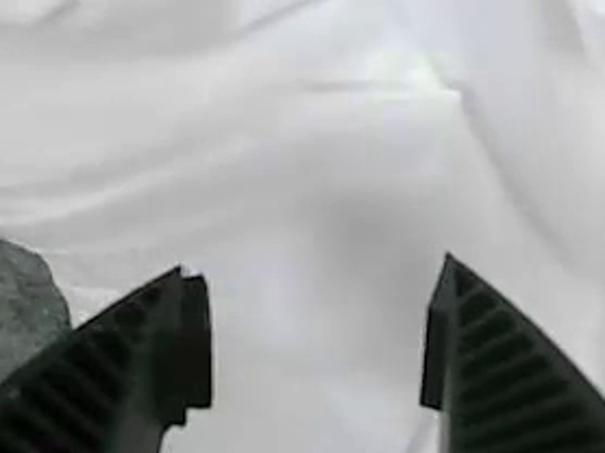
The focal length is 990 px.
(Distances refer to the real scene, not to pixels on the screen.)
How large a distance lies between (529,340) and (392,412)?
0.08m

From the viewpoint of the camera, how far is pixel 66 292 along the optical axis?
0.17 m

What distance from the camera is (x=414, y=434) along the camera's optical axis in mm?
193

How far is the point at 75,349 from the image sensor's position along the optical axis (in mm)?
117

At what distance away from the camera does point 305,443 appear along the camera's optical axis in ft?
0.64

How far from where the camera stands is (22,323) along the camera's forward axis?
18.3 centimetres

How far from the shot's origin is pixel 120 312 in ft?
0.41

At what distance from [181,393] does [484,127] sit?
0.06m

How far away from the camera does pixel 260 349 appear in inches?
7.19

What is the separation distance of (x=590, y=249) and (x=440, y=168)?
1.13 inches

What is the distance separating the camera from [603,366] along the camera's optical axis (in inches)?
7.02

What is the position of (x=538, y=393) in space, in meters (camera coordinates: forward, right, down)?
(0.106, 0.025, 0.017)

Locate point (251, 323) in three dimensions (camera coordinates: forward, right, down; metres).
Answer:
(0.179, -0.009, 0.018)

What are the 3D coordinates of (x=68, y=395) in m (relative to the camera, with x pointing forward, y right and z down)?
(0.110, -0.026, 0.019)

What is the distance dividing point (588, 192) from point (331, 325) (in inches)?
1.97

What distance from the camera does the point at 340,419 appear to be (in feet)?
0.63
